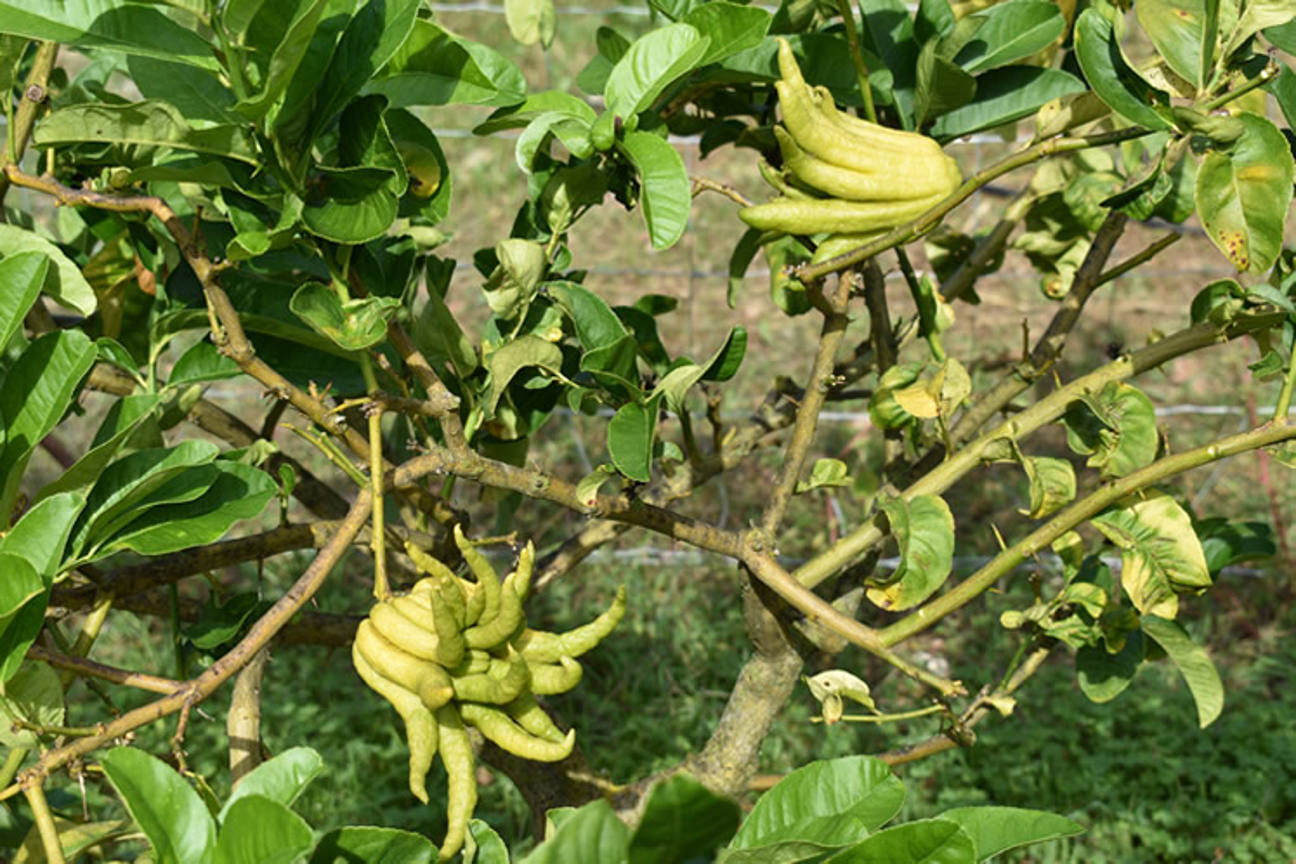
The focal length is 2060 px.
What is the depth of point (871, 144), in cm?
139.6
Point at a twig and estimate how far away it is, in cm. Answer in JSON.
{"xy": [103, 672], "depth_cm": 131.4}
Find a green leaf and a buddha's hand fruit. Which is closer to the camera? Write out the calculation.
Green leaf: pixel (143, 130), depth ≈ 125.3 cm
Buddha's hand fruit: pixel (847, 167), depth ≈ 138.7 cm
Comparison: 125.3 < 138.7
Answer: green leaf
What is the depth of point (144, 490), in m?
1.311
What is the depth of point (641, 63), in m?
1.380
